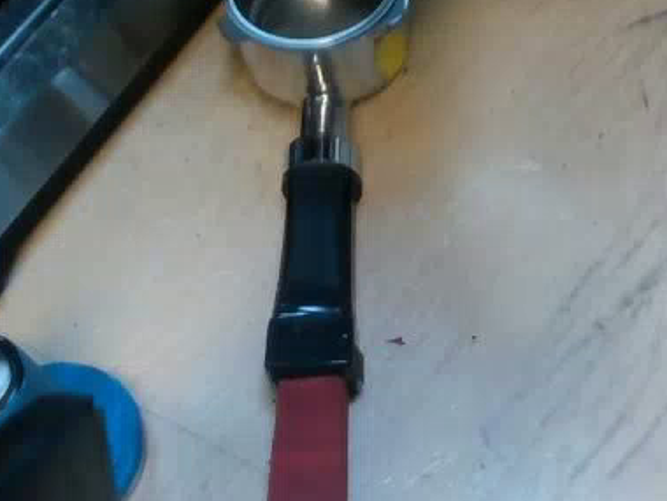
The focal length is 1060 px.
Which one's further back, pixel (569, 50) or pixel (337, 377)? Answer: Pixel (569, 50).
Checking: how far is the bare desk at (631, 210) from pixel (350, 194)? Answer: 0.094 m.
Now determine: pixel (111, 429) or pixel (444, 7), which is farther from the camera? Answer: Pixel (444, 7).
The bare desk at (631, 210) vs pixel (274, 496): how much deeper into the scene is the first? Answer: 0.057 m.
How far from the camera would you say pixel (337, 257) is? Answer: 0.323 m.
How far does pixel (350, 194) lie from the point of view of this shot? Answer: 0.341 m.
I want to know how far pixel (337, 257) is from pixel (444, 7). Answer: 0.121 m.
